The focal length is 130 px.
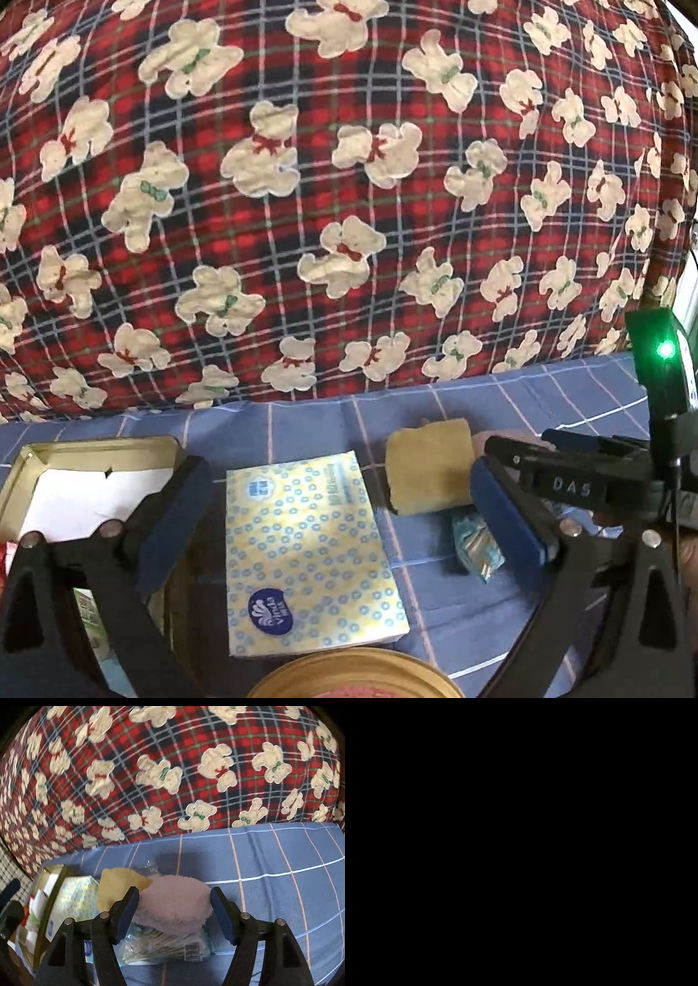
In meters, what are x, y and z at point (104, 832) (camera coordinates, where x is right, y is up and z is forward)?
(-0.160, 0.049, 0.272)

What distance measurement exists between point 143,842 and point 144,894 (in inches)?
6.78

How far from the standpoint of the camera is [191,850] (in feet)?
0.733

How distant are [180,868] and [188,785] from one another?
0.133 m

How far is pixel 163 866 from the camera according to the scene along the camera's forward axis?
21.4 centimetres

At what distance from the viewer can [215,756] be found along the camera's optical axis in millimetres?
147

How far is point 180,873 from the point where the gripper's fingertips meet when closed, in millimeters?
70

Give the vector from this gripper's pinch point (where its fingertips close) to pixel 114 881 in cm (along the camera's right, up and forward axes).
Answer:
(-6.8, 0.6, 0.8)

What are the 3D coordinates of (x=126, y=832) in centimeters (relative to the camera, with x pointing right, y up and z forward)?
(-10.5, 4.7, 27.7)

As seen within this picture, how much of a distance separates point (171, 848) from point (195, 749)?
0.170 m

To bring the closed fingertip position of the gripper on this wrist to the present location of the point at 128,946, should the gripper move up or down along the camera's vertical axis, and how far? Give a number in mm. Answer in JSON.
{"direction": "down", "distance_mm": 60}

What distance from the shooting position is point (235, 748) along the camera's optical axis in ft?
0.423

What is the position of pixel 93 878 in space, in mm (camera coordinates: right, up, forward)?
(-121, -37, 170)

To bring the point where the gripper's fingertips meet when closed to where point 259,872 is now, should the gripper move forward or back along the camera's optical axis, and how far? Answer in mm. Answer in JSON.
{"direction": "forward", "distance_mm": 28}

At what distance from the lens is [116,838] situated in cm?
29.3

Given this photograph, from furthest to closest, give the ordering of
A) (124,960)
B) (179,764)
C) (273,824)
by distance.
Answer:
(273,824)
(179,764)
(124,960)

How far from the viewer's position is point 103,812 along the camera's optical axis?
0.731ft

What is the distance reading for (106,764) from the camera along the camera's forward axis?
0.493 ft

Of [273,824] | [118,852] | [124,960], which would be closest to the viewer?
[124,960]

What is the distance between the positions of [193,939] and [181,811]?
0.655 feet

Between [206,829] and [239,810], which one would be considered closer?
[239,810]

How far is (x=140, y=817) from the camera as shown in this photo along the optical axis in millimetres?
244

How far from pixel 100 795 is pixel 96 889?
0.161 meters

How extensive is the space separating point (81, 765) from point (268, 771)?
0.998 feet

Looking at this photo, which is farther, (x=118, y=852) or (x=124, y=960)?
(x=118, y=852)

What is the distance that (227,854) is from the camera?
19.7cm

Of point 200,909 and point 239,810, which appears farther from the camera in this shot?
point 239,810
